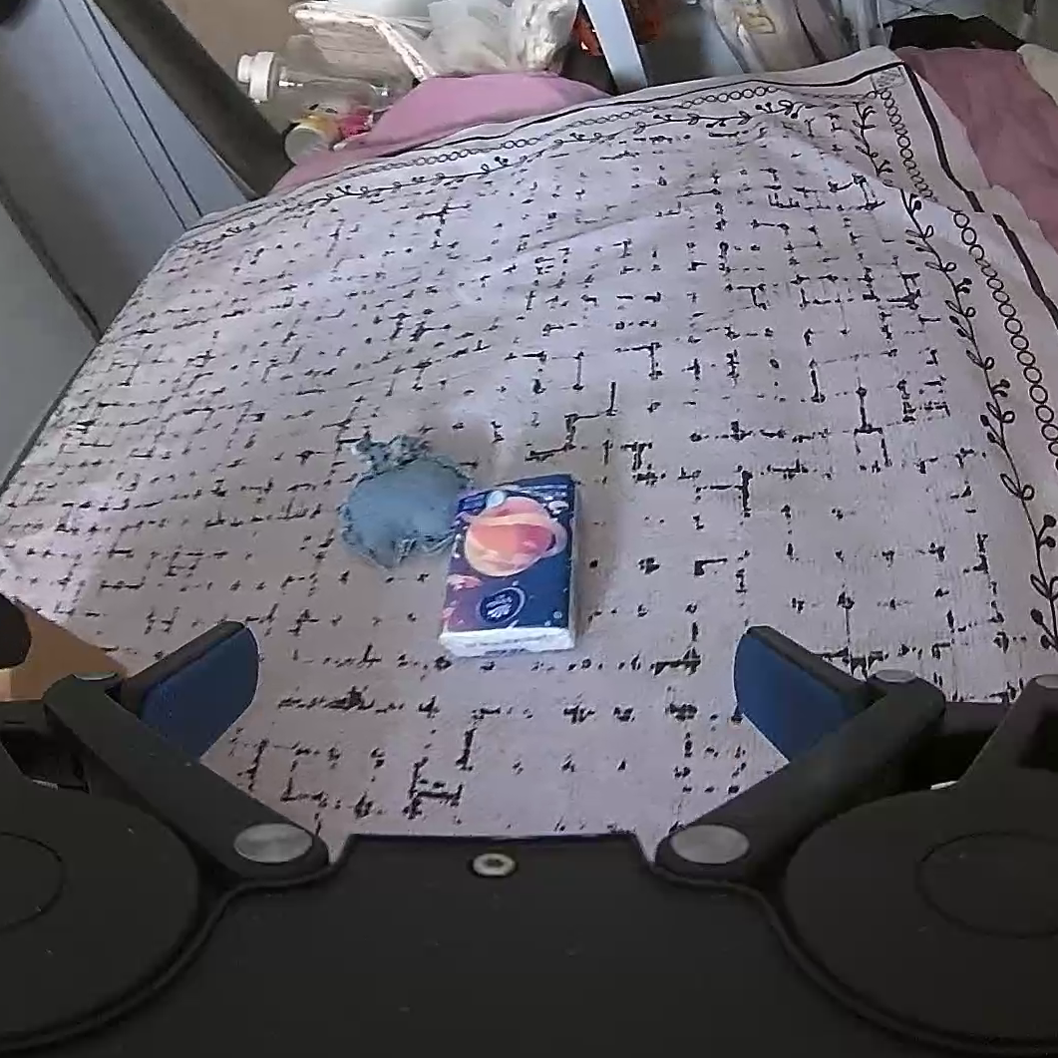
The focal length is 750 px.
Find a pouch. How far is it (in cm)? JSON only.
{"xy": [401, 515], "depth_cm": 33.9}
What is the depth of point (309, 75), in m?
0.866
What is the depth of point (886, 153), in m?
0.454
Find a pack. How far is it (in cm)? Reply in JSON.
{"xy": [512, 577], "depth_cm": 28.5}
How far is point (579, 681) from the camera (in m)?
0.269
